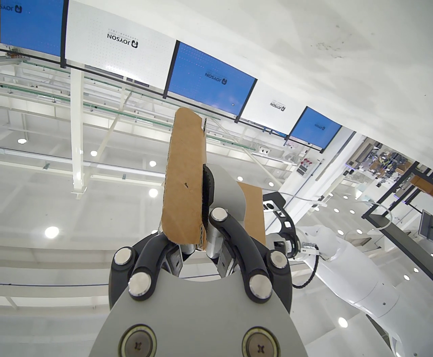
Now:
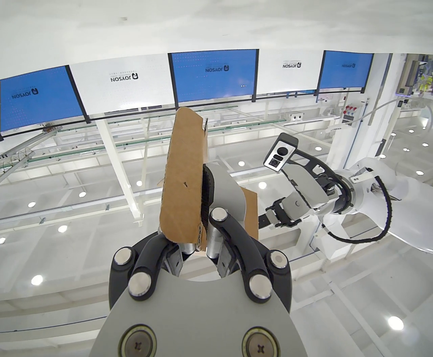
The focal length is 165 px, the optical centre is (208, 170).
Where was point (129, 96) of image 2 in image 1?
[119, 61]
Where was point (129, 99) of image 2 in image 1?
[118, 63]
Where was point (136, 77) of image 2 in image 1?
[135, 45]
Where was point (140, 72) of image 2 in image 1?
[142, 43]
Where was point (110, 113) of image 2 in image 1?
[91, 68]
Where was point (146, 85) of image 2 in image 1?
[142, 58]
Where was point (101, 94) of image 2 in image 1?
[90, 45]
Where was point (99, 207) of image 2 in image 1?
[37, 162]
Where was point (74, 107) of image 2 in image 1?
[54, 44]
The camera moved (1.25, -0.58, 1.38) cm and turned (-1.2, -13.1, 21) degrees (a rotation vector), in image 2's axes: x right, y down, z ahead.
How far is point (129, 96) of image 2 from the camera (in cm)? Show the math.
Match in image 1: (119, 61)
Lens distortion: small
Without the rotation = (119, 61) rotated by (1.2, 13.1, -21) degrees = (132, 97)
Parallax in x = 132 - 129 = 3 px, too small to triangulate
Estimated depth ≈ 220.3 cm
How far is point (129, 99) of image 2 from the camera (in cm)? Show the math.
Match in image 1: (118, 63)
Lens distortion: small
Without the rotation = (118, 63) rotated by (1.2, 13.1, -21) degrees = (132, 99)
Parallax in x = 132 - 129 = 3 px, too small to triangulate
Estimated depth ≈ 221.8 cm
